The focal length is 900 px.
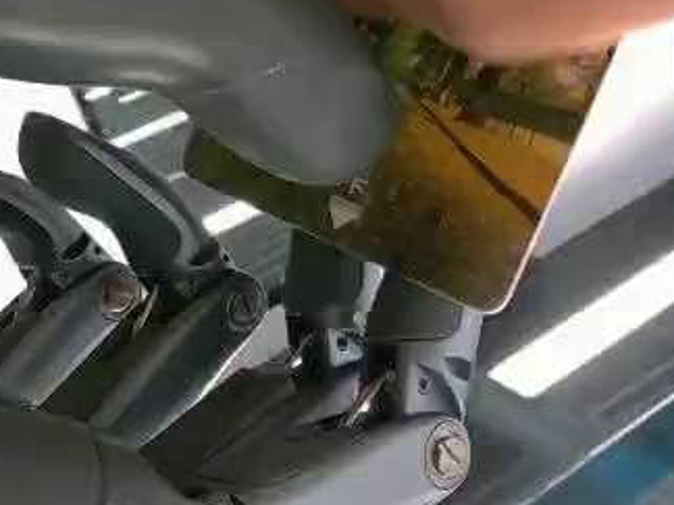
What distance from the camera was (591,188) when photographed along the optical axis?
3475mm

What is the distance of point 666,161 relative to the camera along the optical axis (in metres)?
3.640

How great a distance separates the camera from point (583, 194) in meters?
3.458

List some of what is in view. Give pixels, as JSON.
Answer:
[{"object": "yellowish picture card", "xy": [450, 163]}]

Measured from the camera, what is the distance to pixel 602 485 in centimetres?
202.8
